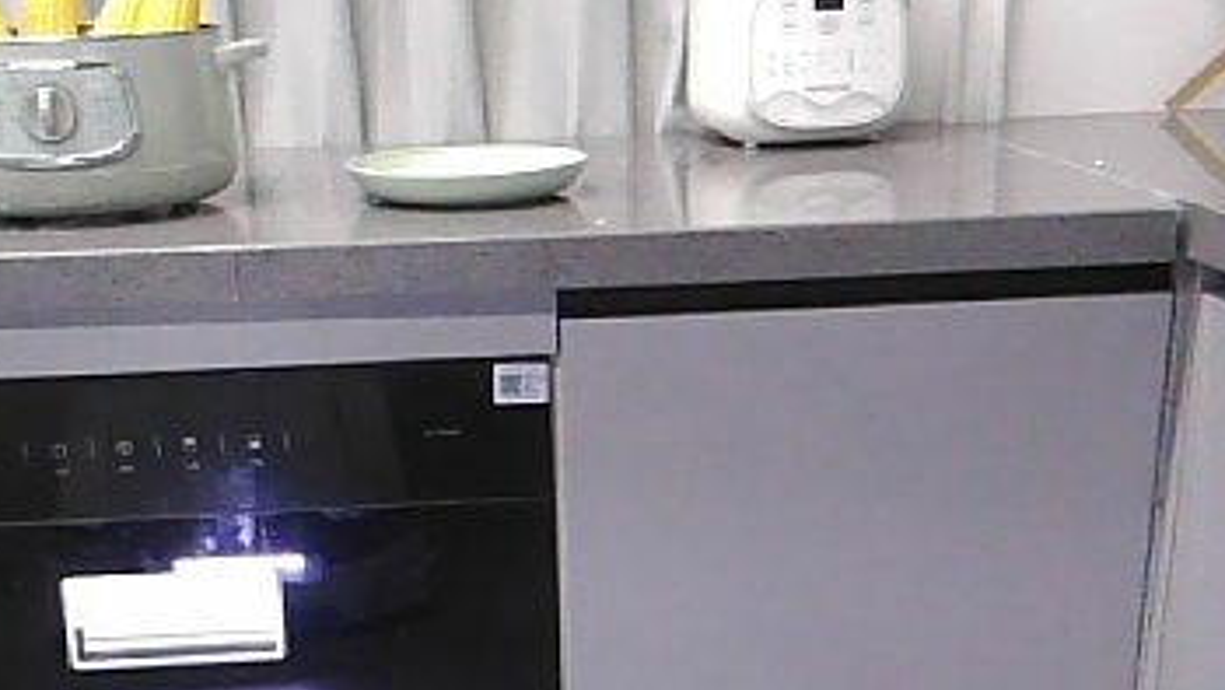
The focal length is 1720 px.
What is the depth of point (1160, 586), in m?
1.352
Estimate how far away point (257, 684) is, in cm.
133.7
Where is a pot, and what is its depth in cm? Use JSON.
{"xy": [26, 127], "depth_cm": 125.0}
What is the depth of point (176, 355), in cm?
123.6
